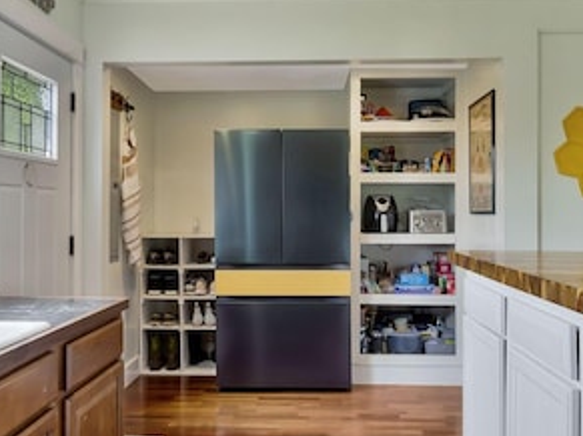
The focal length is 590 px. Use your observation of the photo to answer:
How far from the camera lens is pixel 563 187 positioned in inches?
128

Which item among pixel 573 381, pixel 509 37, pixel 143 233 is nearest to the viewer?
pixel 573 381

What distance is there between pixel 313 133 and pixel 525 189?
1380 millimetres

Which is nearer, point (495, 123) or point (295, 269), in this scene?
point (495, 123)

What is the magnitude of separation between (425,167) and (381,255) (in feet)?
2.36

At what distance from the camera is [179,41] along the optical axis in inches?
129

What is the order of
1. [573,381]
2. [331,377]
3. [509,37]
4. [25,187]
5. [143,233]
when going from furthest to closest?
[143,233] > [331,377] > [509,37] > [25,187] > [573,381]

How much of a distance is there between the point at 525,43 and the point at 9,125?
8.59 feet

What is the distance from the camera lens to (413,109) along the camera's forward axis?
4.21 metres

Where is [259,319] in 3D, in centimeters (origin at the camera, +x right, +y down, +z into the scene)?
(-21, 66, 388)

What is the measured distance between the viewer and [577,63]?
3.26 meters

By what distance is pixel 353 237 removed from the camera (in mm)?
4040

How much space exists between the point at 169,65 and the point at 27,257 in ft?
4.36

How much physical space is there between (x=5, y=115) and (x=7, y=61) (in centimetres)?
23

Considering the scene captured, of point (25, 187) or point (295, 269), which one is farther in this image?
point (295, 269)

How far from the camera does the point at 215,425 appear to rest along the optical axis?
3215 millimetres

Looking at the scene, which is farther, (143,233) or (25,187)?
(143,233)

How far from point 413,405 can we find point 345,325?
652mm

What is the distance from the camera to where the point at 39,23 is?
8.94ft

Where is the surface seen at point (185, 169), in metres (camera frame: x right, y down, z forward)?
(-0.86, -0.39, 4.84)

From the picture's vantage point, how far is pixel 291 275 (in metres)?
3.89

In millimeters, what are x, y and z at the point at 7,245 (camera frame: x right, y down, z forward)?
(-1179, 114, 2485)

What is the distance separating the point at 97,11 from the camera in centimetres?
330
